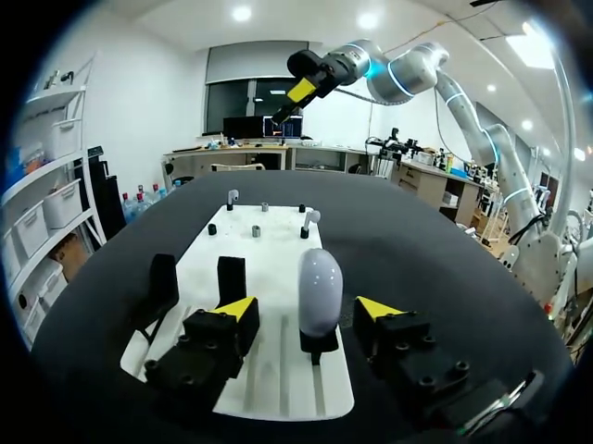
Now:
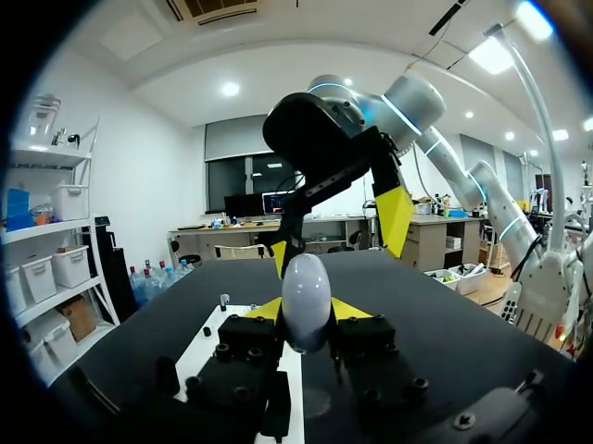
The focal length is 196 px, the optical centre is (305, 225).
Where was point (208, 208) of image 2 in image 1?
[206, 130]
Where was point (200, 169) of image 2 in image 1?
[200, 92]
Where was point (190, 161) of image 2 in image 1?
[190, 85]
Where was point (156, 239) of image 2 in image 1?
[149, 163]
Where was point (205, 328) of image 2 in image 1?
[209, 226]
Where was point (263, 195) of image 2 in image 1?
[264, 118]
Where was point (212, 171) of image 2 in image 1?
[213, 93]
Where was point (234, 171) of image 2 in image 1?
[236, 94]
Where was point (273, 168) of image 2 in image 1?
[276, 95]
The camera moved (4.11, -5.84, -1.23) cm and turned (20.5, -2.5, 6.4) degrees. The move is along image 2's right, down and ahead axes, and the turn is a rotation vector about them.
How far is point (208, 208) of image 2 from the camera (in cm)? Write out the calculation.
Match in image 1: (206, 130)
Lens distortion: too large to triangulate
Estimated depth ≈ 296.8 cm
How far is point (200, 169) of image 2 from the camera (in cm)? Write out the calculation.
Match in image 1: (200, 92)
Lens distortion: too large to triangulate
Estimated depth ≈ 285.0 cm
